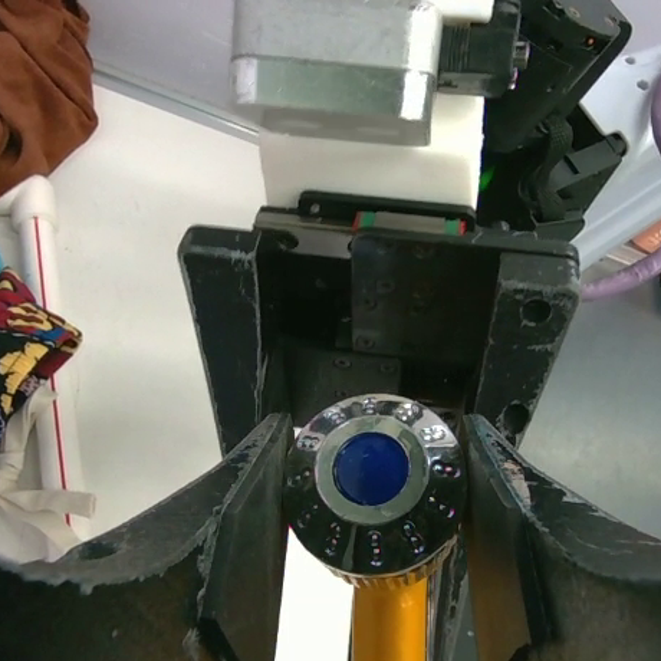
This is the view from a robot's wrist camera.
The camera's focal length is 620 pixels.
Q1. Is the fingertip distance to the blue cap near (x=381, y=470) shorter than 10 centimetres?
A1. Yes

